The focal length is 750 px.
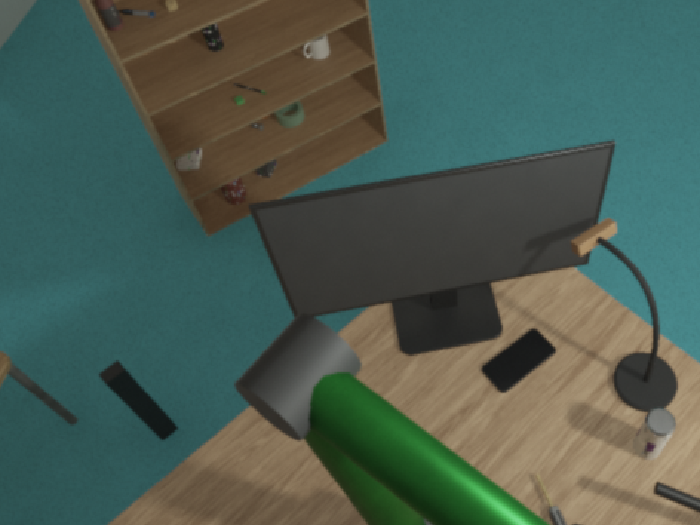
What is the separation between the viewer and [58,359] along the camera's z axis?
9.110 ft

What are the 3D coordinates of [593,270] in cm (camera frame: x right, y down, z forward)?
(89.3, 3.3, 265.9)

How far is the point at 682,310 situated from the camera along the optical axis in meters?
2.520

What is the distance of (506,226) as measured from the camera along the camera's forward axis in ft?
4.407

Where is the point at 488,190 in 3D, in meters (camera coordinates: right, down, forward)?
(0.235, -0.122, 1.249)

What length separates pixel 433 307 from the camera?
1.577 m

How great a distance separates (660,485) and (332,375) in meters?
0.708

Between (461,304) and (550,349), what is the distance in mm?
211

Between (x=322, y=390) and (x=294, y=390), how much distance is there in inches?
1.18

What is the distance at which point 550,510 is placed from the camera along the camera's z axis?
132.3 cm

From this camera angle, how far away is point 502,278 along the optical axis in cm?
149.4

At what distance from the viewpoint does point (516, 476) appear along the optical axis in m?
1.383

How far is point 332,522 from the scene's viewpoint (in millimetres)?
1393

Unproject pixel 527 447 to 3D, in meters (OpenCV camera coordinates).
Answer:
(0.338, 0.354, 1.410)

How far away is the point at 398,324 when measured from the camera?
1.582 metres

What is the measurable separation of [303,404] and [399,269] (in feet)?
2.074
